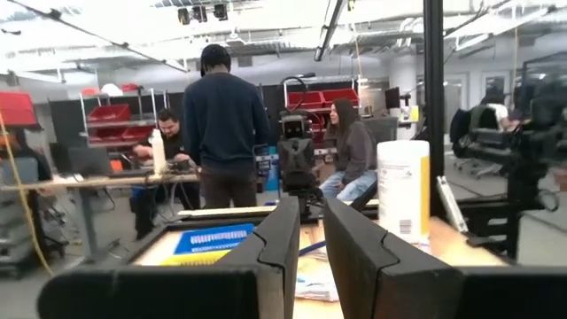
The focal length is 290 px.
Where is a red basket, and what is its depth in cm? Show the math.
Position in the image: (111, 113)
Endpoints: (88, 114), (130, 112)
Size in pixels = √((130 - 88)² + (114 - 112)²) = 42 px
Real size ≈ 52.4 cm
Distance = focal length × real size / size in pixels = 290 × 52.4 / 42 = 361.8 cm
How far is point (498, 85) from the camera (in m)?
4.402
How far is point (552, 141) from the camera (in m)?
0.691
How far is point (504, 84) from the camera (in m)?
4.394
